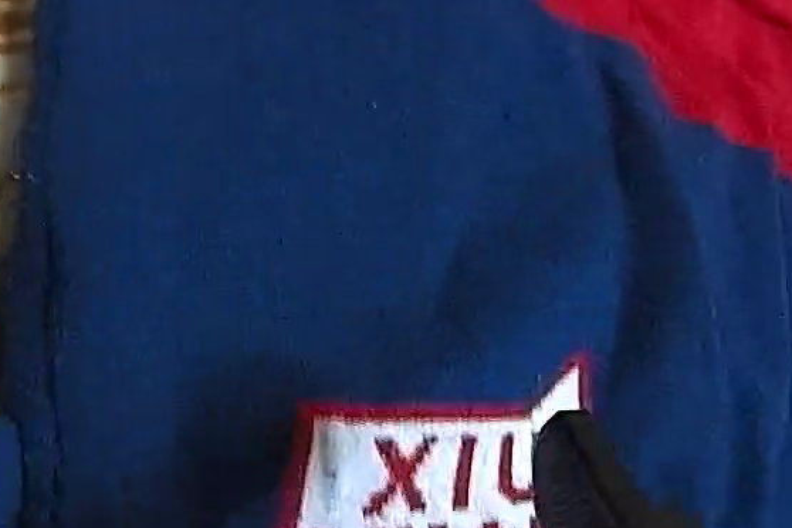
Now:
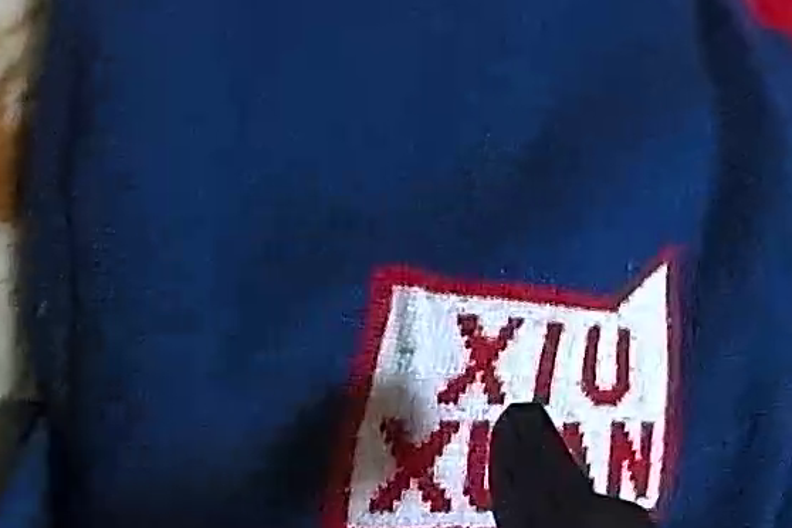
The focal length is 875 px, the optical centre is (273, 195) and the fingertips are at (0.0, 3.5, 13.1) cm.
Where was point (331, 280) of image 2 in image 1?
[260, 416]
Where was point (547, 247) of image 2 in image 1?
[459, 367]
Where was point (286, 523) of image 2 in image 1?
out of view
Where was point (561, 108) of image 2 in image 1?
[474, 231]
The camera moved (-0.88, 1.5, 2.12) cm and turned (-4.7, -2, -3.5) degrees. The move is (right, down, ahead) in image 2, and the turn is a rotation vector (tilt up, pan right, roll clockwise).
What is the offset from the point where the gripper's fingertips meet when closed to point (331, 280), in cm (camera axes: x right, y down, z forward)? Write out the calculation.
Match in image 1: (260, 416)
Lens distortion: too large to triangulate
Depth: about 13.6 cm
Right of the camera = (x - centre x) * depth / focal length = (331 - 273) * 13.6 / 875 = 0.9 cm
Down from the camera = (y - centre y) * depth / focal length = (280 - 195) * 13.6 / 875 = 1.3 cm
Offset = (right, down, depth) - fingertips = (0.9, 1.3, 13.6) - (0.0, 3.5, 13.1) = (0.9, -2.2, 0.5) cm
Between the fingers? no
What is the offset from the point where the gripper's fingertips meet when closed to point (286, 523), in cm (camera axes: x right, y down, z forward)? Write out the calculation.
Match in image 1: out of view, so can't triangulate
Depth: about 12.6 cm
Right of the camera: about 0.2 cm
Down from the camera: about 5.0 cm
Offset = (right, down, depth) - fingertips = (0.2, 5.0, 12.6) - (0.0, 3.5, 13.1) = (0.2, 1.5, -0.5) cm
Between the fingers? maybe
